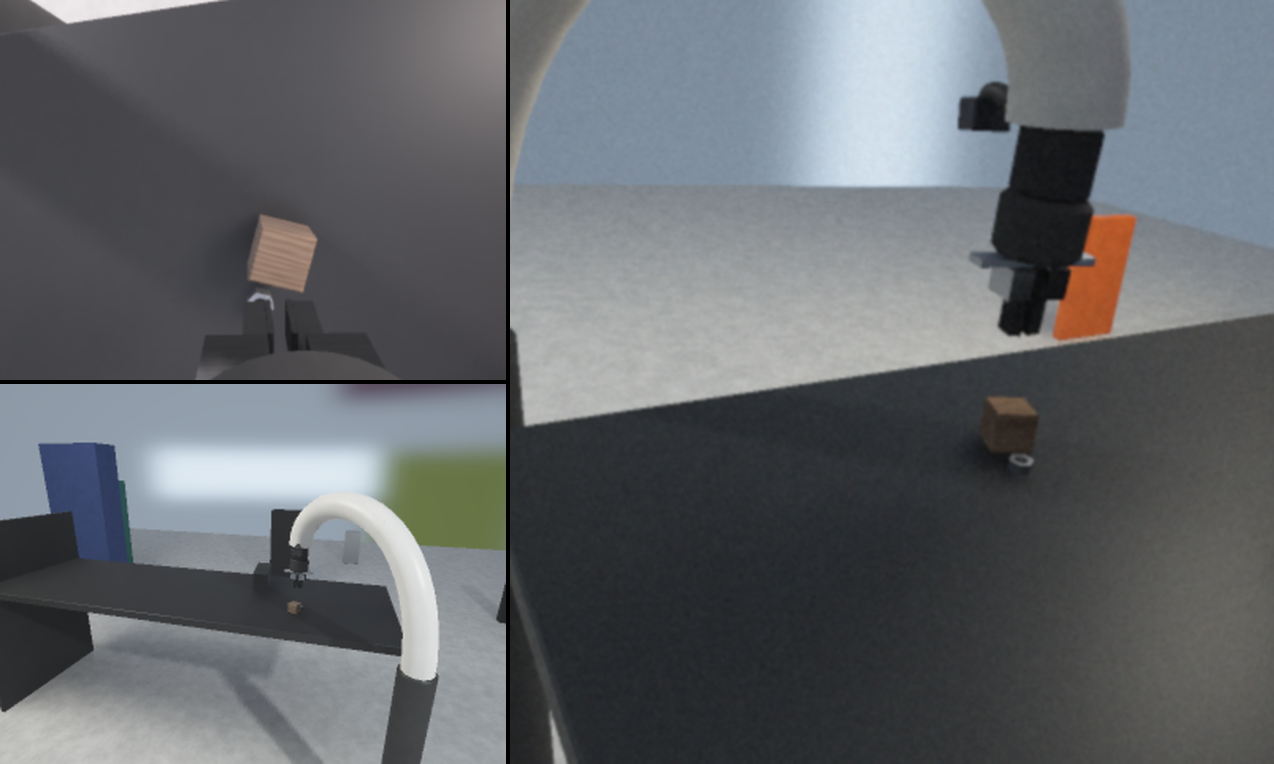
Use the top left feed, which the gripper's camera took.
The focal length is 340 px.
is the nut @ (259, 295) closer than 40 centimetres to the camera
yes
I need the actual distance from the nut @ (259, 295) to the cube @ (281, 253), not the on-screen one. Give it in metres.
0.044 metres
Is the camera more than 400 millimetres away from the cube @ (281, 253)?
no
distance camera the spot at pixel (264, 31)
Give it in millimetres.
210 millimetres
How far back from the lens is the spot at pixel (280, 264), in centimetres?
19.7 centimetres
